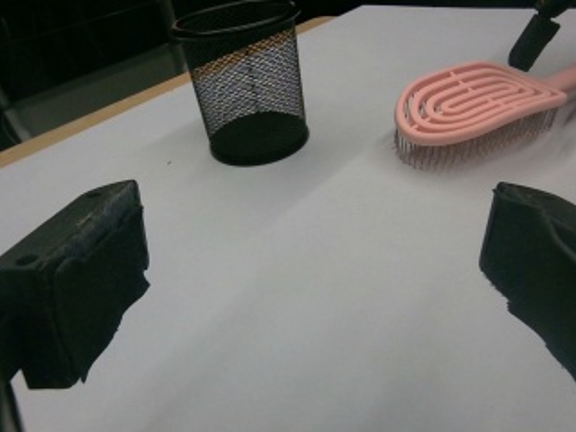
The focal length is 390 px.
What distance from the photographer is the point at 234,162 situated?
30.4 cm

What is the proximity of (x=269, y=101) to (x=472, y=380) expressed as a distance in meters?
0.208

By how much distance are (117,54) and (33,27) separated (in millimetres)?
331

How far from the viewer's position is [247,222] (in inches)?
9.80

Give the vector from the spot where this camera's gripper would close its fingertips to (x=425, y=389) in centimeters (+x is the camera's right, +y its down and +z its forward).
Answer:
(4.5, 6.6, 4.1)

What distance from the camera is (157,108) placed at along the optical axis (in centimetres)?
42.4

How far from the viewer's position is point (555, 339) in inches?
3.01

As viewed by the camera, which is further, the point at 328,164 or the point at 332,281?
the point at 328,164

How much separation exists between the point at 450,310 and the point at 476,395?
39 mm

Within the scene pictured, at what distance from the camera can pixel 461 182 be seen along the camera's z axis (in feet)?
0.825

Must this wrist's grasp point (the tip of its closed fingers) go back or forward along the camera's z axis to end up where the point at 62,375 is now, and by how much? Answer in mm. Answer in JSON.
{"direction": "back", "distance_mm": 42}

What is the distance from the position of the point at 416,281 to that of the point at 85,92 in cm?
179.4

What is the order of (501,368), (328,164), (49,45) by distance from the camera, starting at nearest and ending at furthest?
(501,368) → (328,164) → (49,45)

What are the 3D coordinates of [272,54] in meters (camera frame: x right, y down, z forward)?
(-0.010, -0.107, 0.258)

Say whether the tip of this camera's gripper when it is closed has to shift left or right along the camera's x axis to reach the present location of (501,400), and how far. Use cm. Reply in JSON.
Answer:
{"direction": "right", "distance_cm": 7.1}

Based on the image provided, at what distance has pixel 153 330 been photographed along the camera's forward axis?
0.192 m

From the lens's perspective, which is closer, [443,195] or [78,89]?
[443,195]

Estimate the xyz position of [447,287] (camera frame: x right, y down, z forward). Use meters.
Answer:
(0.077, 0.035, 0.190)

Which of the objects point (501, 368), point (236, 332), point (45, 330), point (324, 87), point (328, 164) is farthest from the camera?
point (324, 87)

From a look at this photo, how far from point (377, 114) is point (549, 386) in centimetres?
24.9

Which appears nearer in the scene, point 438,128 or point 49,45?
point 438,128

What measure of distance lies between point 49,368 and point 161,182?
0.803 ft

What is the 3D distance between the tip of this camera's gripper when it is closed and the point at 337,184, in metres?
0.160

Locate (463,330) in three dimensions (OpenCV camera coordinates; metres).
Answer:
(0.077, 0.050, 0.171)

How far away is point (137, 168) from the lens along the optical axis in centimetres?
32.5

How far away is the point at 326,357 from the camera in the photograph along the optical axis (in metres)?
0.169

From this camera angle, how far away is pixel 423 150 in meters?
0.286
